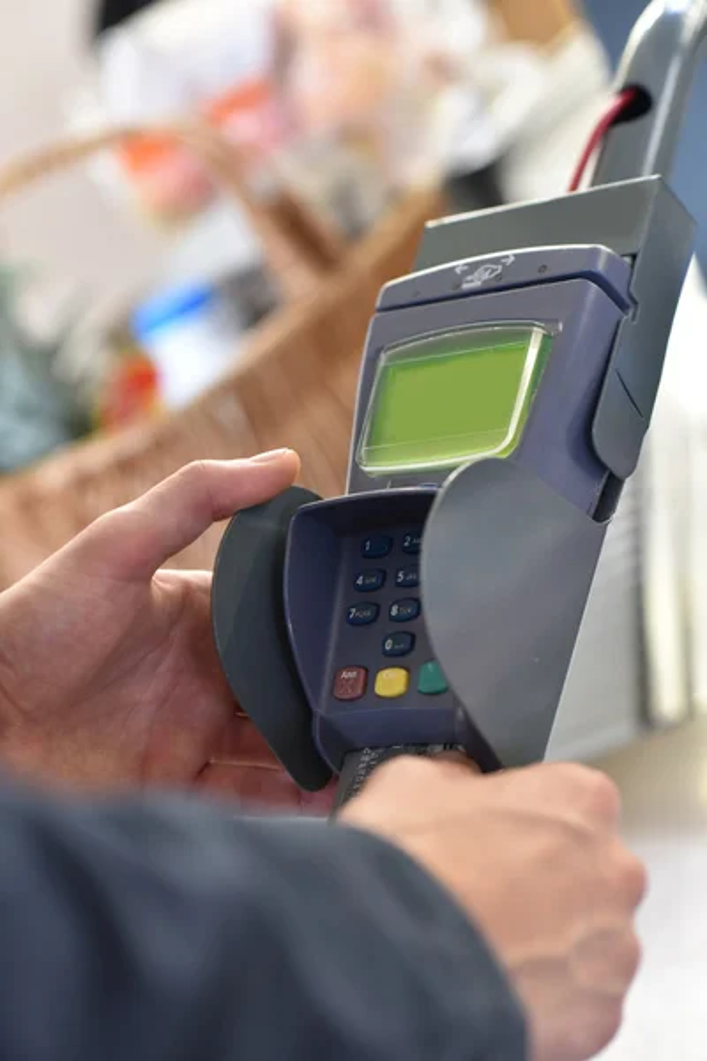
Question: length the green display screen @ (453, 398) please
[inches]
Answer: About 2.7 inches.

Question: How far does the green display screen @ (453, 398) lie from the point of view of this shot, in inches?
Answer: About 22.6 inches.

